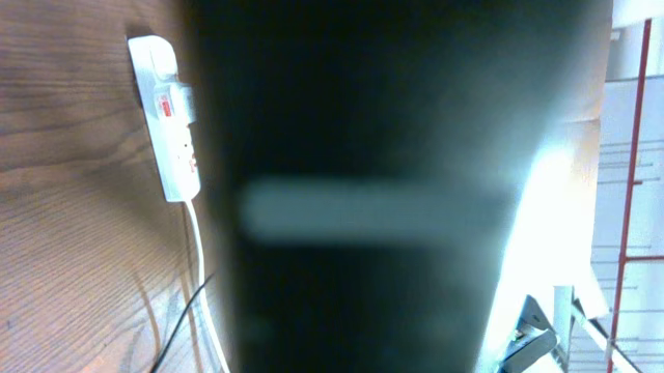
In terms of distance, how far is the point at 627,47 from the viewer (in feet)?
7.703

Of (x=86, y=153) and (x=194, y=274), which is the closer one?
(x=86, y=153)

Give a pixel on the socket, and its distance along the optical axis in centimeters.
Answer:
[166, 114], 39.0 centimeters

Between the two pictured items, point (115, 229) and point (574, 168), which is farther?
point (574, 168)

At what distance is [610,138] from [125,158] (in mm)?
3103

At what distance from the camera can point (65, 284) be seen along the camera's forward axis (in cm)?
29.4

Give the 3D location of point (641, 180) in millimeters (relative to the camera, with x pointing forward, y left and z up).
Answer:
(2486, -2291, 41)

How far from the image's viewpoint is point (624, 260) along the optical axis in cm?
259.2

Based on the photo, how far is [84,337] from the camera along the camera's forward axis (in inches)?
12.16

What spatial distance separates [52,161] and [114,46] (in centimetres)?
15.4

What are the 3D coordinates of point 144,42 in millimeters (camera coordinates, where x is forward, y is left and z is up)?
(395, 225, 170)

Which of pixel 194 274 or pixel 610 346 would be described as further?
pixel 610 346

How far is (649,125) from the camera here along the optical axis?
2411mm

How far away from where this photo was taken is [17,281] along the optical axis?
256 millimetres

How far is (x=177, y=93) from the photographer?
39.1 cm

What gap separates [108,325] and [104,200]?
0.127m

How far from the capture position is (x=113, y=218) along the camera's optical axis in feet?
1.156

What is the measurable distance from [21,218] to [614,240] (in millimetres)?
3390
